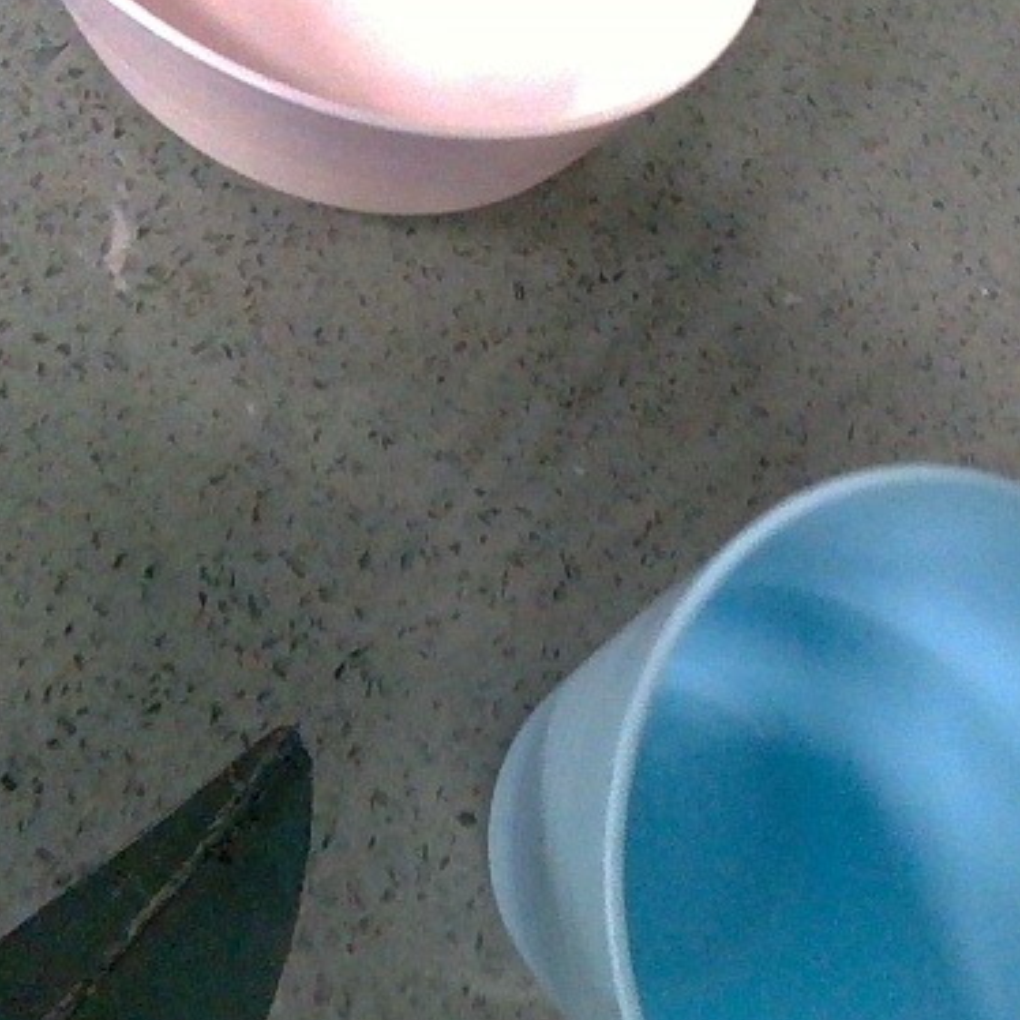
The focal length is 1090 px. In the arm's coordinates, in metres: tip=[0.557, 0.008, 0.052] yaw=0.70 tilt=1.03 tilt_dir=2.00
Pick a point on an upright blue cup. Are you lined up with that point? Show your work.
Upright blue cup: at (915, 879)
Going straight down, the gripper lands at: (510, 853)
Offset right in the image ≈ 0.050 m
Offset up in the image ≈ -0.004 m
Image right, in the arm's axes = (cos(yaw), sin(yaw)) = (cos(0.70), sin(0.70)) = (0.765, 0.644)
Image up, in the arm's axes = (-sin(yaw), cos(yaw)) = (-0.644, 0.765)
Move = offset right × image right + offset up × image up = 0.050 × (0.765, 0.644) + (-0.004) × (-0.644, 0.765) = (0.041, 0.029) m
Target = tip + move = (0.557, 0.008) + (0.041, 0.029) = (0.598, 0.037) m
Length of the move = √(0.041² + 0.029²) = 0.050 m
Lined up (within 0.02 m)? 0.050 ≥ 0.02, so no
